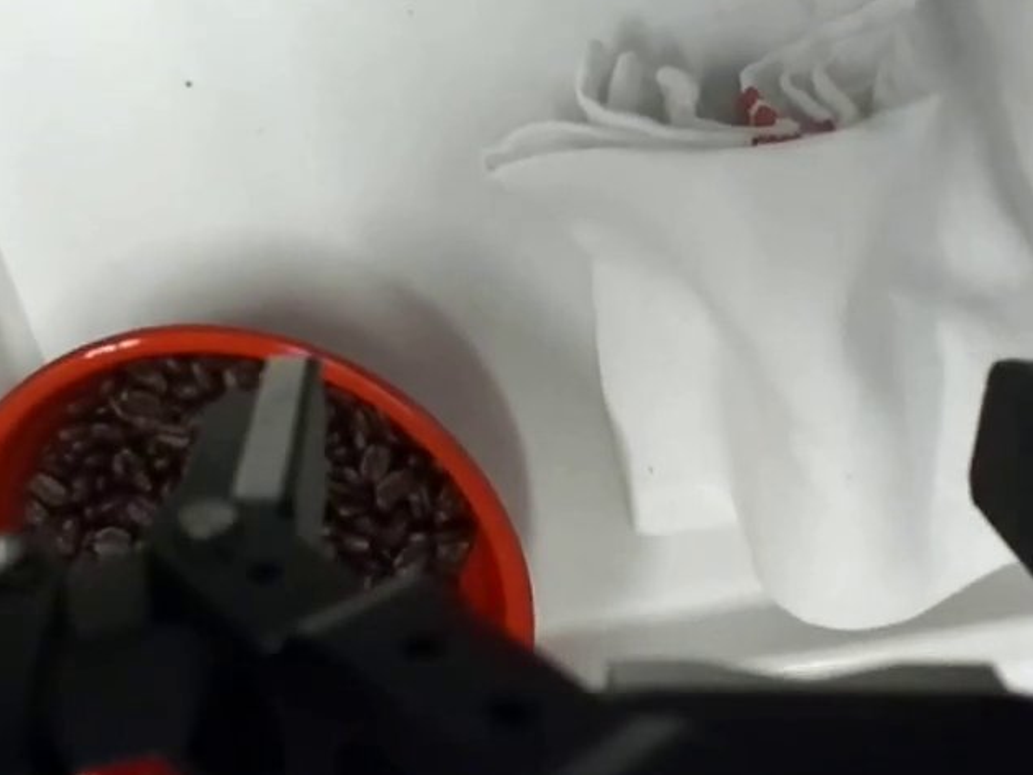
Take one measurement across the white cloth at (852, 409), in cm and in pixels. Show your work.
Real size ≈ 13.9 cm
Opposite edges: (734, 125), (933, 603)
Size in pixels = √((933 − 734)² + (603 − 125)²) = 518 px
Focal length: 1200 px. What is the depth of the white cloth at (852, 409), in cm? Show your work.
Depth = focal length × real size / size in pixels = 1200 × 13.9 / 518 = 32.2 cm
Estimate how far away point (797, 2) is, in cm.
31.1
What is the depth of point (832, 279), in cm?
30.2
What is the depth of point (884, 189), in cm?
30.1
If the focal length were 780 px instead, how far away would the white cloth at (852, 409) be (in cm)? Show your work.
Depth = focal length × real size / size in pixels = 780 × 13.9 / 518 = 20.9 cm
